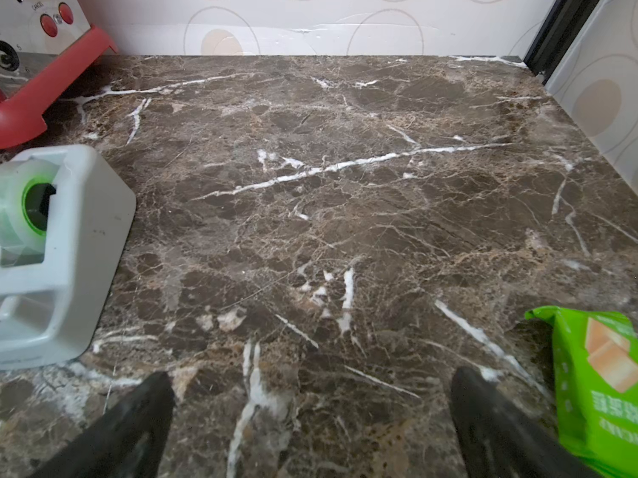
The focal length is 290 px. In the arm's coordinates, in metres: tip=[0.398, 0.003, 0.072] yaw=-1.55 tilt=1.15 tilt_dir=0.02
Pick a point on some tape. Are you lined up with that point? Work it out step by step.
Tape: at (16, 190)
Where the gripper would land if lowered straight down: (312, 413)
Gap right in the image ~ -0.153 m
Gap up in the image ~ 0.082 m
Image right, in the arm's axes = (cos(yaw), sin(yaw)) = (cos(-1.55), sin(-1.55)) = (0.021, -1.000)
Image up, in the arm's axes = (-sin(yaw), cos(yaw)) = (1.000, 0.021)
Move = gap right * image right + gap up * image up = -0.153 * (0.021, -1.000) + 0.082 * (1.000, 0.021) = (0.079, 0.155) m
Goal = tip + move = (0.398, 0.003) + (0.079, 0.155) = (0.477, 0.158) m
Length of the move = sqrt(0.079**2 + 0.155**2) = 0.174 m
Lined up (within 0.02 m)? 0.174 >= 0.02, so no
